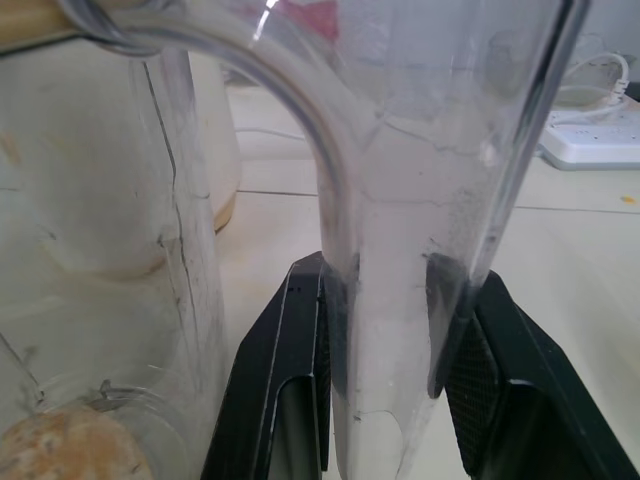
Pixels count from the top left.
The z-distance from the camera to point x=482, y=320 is 65 mm.
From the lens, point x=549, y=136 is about 374 mm away.
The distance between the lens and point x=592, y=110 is 440 mm.
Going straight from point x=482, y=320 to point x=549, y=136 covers 383 mm.
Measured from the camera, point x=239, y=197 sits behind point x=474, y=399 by 235 mm.
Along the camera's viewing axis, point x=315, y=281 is 72 mm out.
